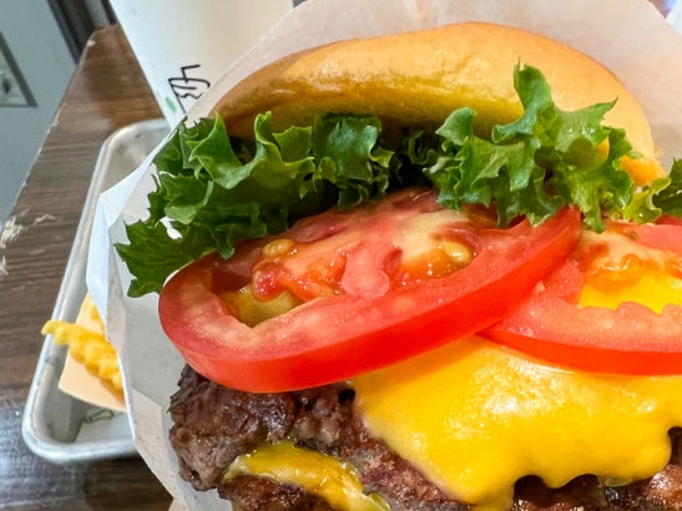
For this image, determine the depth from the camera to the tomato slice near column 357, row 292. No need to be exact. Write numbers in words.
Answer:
twenty centimetres
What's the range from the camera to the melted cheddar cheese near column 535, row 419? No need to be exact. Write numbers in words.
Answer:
twenty centimetres
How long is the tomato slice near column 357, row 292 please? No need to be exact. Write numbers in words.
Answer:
eight centimetres
